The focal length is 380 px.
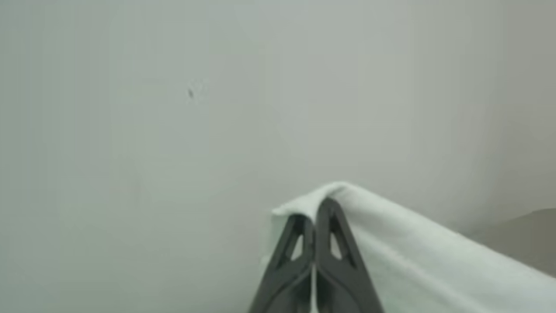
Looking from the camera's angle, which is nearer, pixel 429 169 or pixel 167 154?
pixel 167 154

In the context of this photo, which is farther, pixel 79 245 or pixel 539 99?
pixel 539 99

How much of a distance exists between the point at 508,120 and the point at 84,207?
2.308ft

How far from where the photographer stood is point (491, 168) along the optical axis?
698mm

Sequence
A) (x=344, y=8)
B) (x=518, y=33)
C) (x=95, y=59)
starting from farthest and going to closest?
(x=518, y=33), (x=344, y=8), (x=95, y=59)

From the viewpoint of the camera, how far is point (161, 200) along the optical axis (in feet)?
1.601

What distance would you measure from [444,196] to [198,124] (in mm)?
457

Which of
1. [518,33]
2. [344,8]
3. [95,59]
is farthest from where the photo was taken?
[518,33]

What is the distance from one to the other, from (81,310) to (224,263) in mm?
183

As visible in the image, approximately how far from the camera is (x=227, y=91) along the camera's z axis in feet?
1.620

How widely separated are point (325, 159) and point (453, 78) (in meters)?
0.262

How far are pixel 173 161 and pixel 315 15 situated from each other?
268 mm

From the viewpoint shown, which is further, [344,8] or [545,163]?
[545,163]

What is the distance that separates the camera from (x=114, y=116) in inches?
17.75

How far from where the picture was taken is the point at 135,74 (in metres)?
0.451

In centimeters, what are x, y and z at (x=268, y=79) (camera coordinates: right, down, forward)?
(-1.4, -10.1, 51.1)

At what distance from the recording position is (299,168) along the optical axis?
21.82 inches

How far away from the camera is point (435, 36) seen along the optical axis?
0.587 meters

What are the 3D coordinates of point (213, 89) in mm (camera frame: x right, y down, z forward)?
(-81, -83, 488)

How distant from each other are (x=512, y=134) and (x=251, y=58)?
524 millimetres

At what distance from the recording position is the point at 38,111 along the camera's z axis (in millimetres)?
422

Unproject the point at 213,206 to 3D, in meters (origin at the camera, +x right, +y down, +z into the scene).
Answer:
(-0.087, 0.067, 0.517)

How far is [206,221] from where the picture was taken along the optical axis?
516 mm
